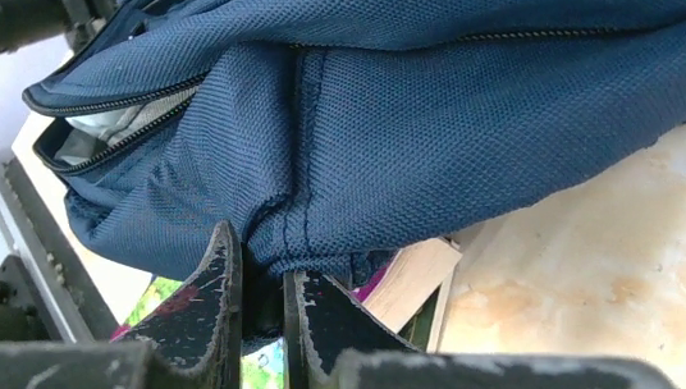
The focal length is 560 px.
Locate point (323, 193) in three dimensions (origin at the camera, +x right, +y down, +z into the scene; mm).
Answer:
(-5, 0, 116)

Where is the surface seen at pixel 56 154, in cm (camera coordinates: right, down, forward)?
(-9.0, -1.3, 16.5)

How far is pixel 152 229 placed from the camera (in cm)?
15.3

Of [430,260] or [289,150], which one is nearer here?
[289,150]

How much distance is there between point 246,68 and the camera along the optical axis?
0.406ft

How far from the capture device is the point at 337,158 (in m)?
0.118

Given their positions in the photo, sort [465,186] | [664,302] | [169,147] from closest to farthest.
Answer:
[465,186] → [169,147] → [664,302]

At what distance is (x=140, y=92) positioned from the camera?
0.136 metres

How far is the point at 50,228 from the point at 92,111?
430 millimetres

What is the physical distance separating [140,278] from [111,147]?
0.897 ft

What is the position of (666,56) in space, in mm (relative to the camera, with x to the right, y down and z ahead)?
(69, -30, 124)

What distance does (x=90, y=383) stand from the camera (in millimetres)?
32

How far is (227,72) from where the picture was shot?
12.4cm

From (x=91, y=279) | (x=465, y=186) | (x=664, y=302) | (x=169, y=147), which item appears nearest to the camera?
(x=465, y=186)

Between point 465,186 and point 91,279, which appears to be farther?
point 91,279

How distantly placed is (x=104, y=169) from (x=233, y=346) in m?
0.106

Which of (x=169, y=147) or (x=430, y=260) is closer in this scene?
(x=169, y=147)

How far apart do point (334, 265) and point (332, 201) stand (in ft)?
0.043

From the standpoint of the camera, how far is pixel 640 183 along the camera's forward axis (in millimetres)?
250

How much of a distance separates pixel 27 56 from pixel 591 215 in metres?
0.633

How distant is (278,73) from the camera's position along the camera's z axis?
12.5cm

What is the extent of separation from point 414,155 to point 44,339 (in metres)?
0.419

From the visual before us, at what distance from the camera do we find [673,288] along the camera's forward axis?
233mm
